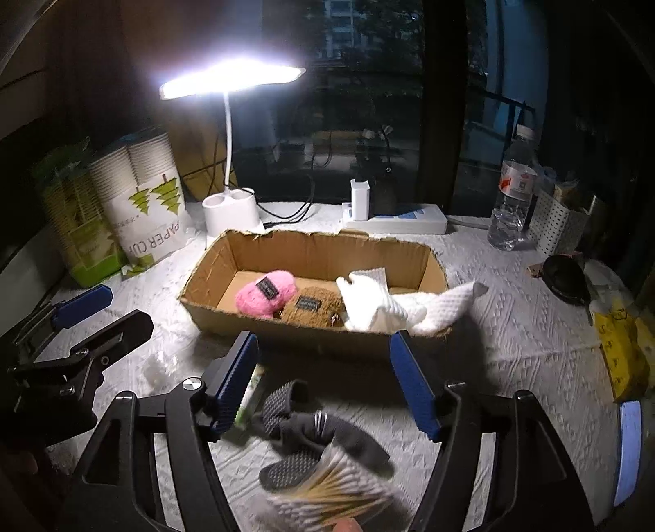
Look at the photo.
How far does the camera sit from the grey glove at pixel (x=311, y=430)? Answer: About 16.6 cm.
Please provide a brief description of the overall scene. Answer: A table with a white textured covering stands before a dark window, holding an open cardboard box of soft items along with assorted household objects. Black gripper arms with blue pads extend into view from the lower part of the image. Further items, including packaged paper cups and a bottle, are arranged towards the back of the table.
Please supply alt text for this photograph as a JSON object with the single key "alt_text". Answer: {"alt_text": "Robotic grippers with blue pads facing a cluttered, white-covered table with a cardboard box of soft items"}
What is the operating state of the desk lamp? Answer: Switched on
